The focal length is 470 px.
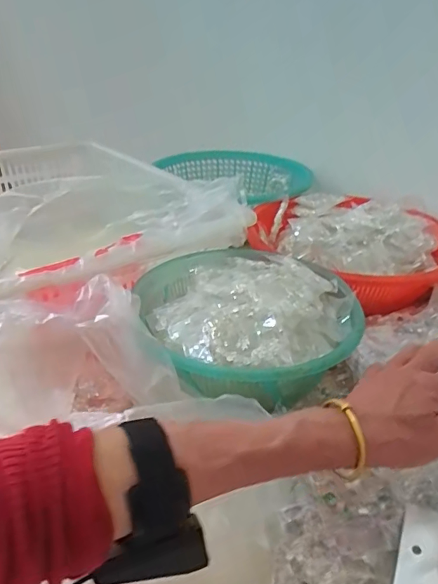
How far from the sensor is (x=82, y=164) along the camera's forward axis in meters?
0.849

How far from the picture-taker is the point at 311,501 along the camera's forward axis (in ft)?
1.137

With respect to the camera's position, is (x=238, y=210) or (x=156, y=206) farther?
(x=156, y=206)

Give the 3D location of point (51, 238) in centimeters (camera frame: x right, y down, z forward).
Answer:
(-24.3, -7.8, 67.7)

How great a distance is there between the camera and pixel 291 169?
0.942 m

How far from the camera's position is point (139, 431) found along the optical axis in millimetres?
287

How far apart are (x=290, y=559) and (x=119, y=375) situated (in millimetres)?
184

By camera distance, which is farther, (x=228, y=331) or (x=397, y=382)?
(x=228, y=331)

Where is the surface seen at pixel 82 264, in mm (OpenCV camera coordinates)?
(-136, -27, 464)

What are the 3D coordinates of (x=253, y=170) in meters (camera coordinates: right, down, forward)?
(0.074, -0.259, 0.997)

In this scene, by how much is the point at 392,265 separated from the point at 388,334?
4.78 inches

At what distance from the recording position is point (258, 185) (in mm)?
1015

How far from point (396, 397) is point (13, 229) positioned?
0.435 m

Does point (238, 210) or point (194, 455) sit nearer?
point (194, 455)

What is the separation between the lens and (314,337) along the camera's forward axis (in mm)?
450

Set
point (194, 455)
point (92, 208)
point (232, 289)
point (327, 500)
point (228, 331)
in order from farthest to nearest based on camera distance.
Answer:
1. point (92, 208)
2. point (232, 289)
3. point (228, 331)
4. point (327, 500)
5. point (194, 455)

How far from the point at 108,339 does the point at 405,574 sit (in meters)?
0.262

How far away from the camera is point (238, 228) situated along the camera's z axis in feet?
1.876

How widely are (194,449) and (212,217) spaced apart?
343 mm

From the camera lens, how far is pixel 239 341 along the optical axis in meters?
0.423

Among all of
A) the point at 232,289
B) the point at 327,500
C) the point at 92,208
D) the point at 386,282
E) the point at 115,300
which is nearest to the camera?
the point at 327,500

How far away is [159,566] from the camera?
0.928 ft

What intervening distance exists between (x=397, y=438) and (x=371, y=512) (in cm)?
7.1
